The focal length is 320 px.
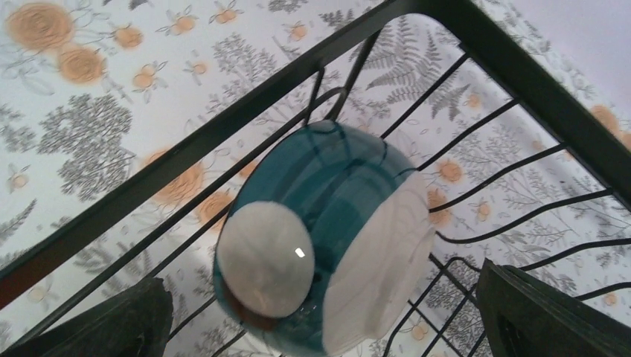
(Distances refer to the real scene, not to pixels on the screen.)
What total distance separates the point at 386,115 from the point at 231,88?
0.437 feet

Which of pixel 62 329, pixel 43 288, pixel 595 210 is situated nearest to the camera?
pixel 62 329

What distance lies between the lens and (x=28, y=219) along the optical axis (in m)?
0.20

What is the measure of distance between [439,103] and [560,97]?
0.19 metres

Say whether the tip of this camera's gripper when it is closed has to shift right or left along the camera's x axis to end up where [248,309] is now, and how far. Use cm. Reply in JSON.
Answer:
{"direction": "left", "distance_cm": 2.8}

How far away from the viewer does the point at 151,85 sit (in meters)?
0.24

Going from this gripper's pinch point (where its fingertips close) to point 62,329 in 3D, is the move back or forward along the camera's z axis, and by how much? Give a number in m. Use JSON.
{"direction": "back", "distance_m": 0.033}

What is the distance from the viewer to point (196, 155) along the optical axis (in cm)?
8.6

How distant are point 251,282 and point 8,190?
0.641 ft

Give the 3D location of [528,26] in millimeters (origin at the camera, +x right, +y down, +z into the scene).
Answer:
(236, -173, 353)

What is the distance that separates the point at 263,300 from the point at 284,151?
0.186ft

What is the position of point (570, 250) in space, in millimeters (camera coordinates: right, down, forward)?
(234, 64, 292)

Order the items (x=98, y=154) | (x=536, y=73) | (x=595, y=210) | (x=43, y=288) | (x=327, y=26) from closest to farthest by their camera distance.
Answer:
(x=536, y=73) → (x=43, y=288) → (x=98, y=154) → (x=327, y=26) → (x=595, y=210)

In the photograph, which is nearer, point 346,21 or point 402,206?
point 402,206

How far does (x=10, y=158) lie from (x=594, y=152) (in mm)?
317

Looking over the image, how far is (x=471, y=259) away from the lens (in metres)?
0.27

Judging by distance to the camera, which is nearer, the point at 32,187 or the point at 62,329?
the point at 62,329

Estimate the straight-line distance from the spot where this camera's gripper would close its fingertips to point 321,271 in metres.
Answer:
0.01

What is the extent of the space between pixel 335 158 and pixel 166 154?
0.200 feet

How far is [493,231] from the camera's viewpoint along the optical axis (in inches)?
10.88

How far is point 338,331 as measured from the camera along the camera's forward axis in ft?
0.39

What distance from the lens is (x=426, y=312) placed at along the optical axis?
0.25 m

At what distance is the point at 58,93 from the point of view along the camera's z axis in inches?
8.75

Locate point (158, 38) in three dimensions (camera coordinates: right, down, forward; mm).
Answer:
(-125, -113, 249)

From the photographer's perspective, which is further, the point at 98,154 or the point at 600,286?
the point at 600,286

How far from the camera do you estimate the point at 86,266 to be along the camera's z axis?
0.20 meters

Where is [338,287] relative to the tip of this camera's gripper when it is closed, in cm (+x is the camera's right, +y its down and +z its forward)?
(0.5, 0.3, 1.4)
